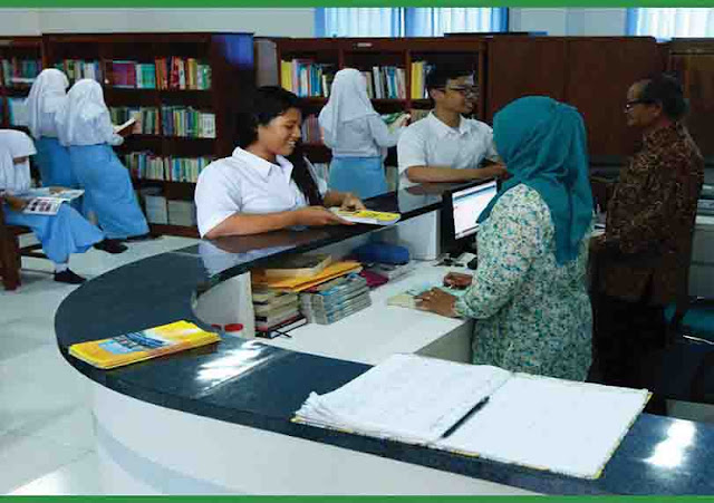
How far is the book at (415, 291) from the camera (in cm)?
310.4
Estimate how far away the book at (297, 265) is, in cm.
293.2
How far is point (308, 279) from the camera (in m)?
2.861
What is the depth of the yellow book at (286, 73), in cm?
750.4
